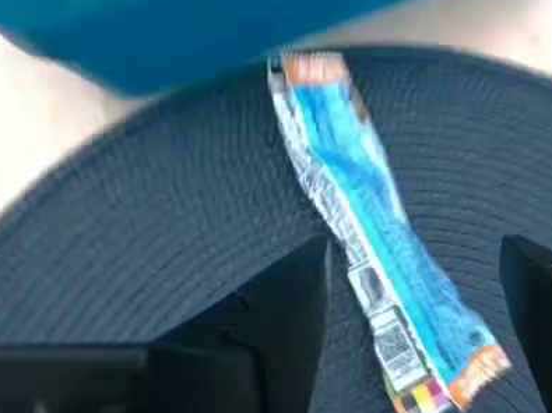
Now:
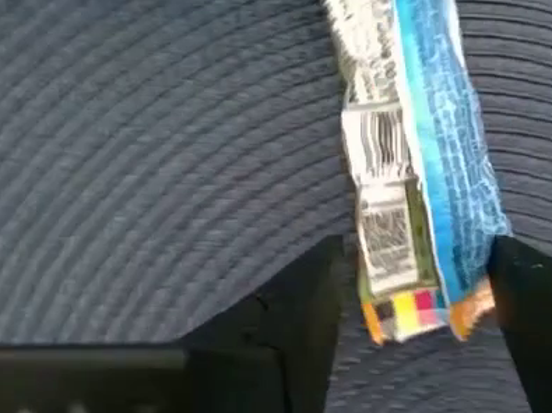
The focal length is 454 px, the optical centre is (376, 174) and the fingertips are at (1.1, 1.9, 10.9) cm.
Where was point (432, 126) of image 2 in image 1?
[396, 269]
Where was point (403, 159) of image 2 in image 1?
[386, 294]
